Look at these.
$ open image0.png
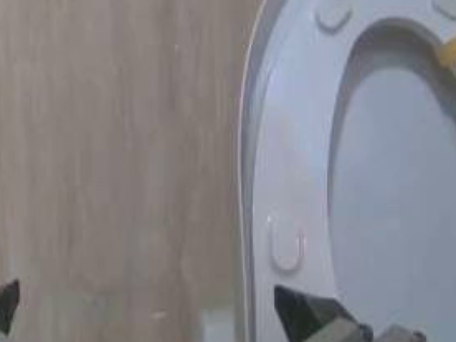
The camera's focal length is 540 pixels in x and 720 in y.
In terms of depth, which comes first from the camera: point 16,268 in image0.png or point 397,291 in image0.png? point 397,291 in image0.png
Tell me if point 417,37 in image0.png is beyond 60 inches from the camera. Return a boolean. False
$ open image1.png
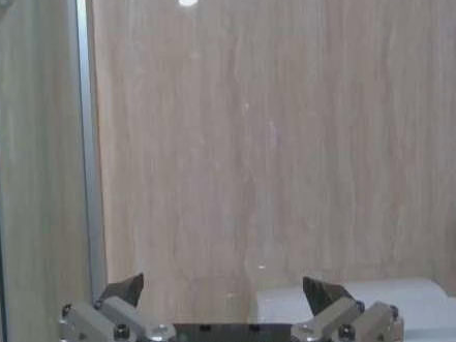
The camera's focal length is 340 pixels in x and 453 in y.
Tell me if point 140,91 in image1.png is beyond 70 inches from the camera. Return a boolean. False
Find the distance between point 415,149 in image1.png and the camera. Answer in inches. 34.8
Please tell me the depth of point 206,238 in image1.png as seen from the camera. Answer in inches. 33.8
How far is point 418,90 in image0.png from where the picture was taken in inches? 26.7
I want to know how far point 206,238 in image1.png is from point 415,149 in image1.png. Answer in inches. 22.3
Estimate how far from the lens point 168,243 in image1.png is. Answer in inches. 33.6
